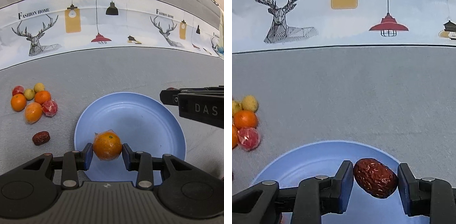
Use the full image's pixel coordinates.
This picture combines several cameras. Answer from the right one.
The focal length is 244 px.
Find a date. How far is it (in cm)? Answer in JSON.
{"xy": [375, 177], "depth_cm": 13.2}
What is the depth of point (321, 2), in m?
0.504
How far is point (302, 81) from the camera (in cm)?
38.9
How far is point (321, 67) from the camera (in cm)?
41.2
